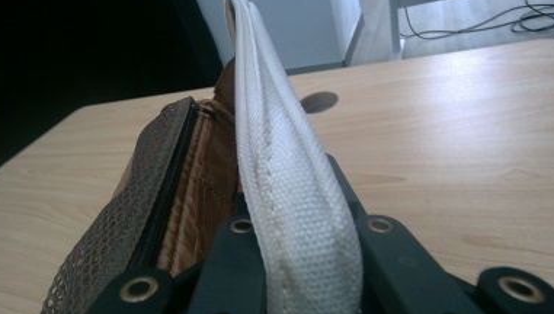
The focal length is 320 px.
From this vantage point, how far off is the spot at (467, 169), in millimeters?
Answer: Roughly 240 millimeters from the viewpoint.
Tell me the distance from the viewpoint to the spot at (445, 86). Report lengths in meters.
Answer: Somewhere near 0.330 meters.
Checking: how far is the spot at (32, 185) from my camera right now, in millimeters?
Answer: 441 millimeters, roughly.
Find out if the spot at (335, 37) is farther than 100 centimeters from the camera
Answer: yes
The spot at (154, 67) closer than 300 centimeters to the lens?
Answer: yes
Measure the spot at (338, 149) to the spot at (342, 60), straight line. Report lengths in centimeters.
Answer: Somewhere around 160.7 centimeters.
